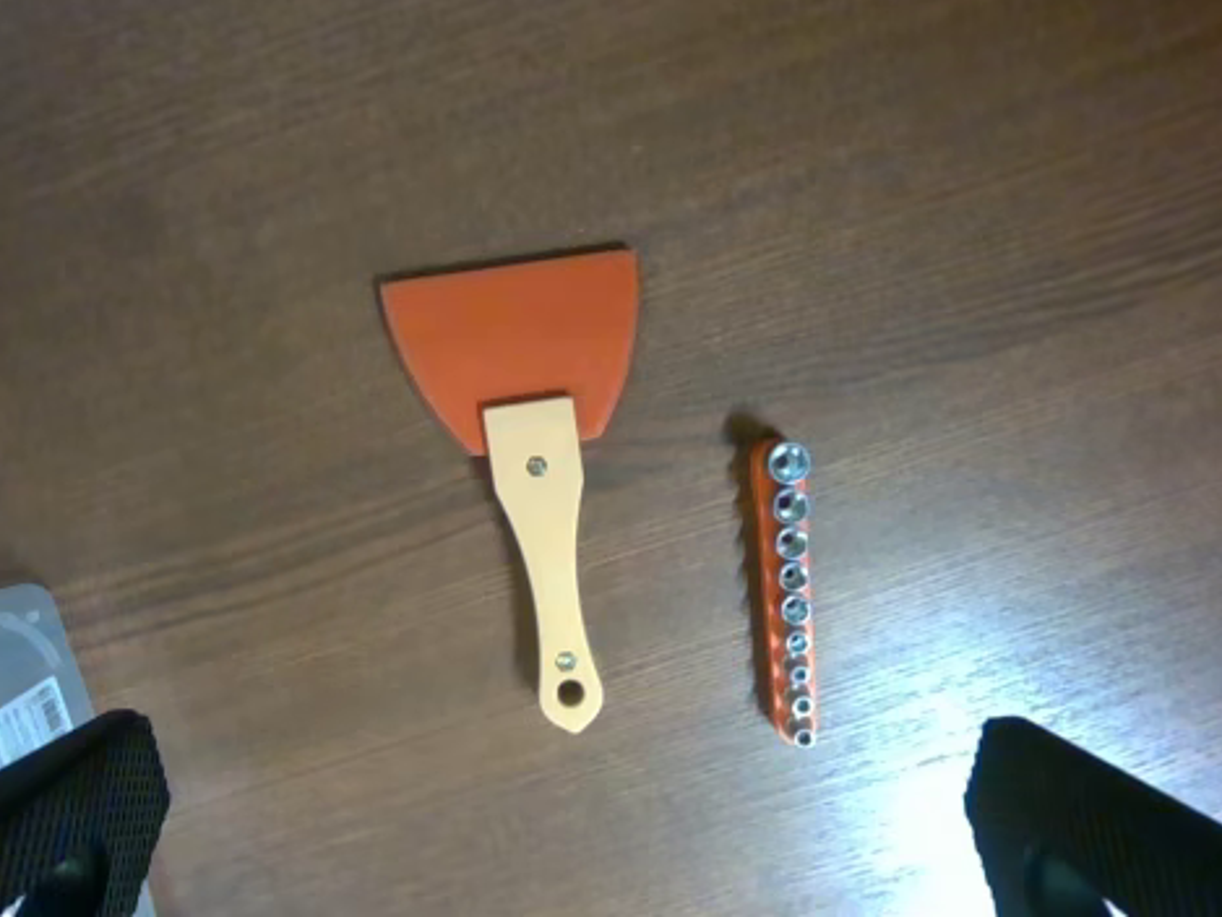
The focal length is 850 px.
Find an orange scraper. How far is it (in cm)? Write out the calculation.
Position in the image: (509, 332)
Opposite edges: (507, 266), (574, 730)
Size in pixels = √((574 − 507)² + (730 − 266)²) = 469 px
Real size ≈ 18.1 cm
Depth = focal length × real size / size in pixels = 850 × 18.1 / 469 = 32.8 cm
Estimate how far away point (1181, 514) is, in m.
0.34
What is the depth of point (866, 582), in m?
0.34
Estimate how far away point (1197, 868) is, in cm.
6.2
